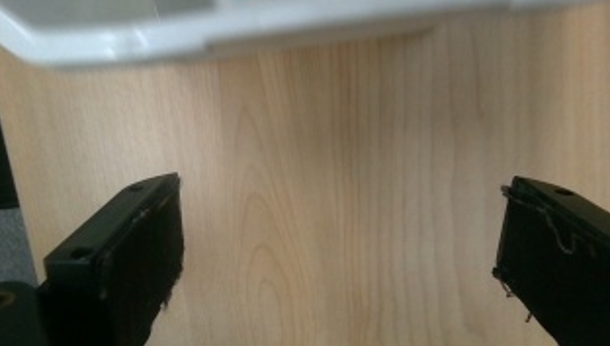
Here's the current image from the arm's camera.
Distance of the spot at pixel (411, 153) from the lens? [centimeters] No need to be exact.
about 24 cm

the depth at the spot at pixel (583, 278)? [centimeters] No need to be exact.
about 8 cm

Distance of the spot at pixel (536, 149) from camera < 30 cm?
yes

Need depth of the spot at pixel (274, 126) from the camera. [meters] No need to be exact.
about 0.23 m

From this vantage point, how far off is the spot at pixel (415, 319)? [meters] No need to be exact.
about 0.26 m

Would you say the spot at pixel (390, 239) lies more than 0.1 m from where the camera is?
yes

